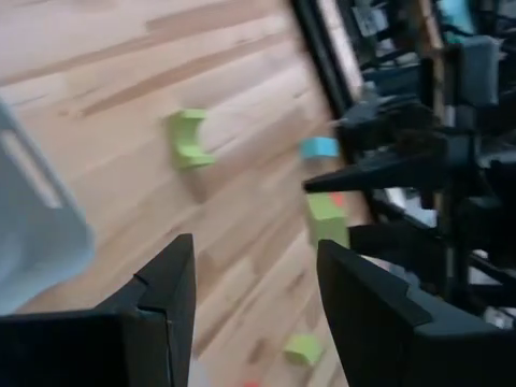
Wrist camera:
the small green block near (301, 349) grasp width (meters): 0.053
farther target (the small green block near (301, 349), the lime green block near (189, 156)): small green block
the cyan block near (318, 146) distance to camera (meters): 0.551
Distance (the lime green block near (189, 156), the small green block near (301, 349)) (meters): 0.296
